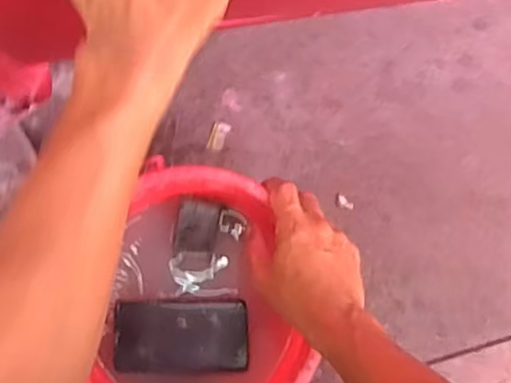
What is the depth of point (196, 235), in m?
0.641
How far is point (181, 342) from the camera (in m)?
0.613
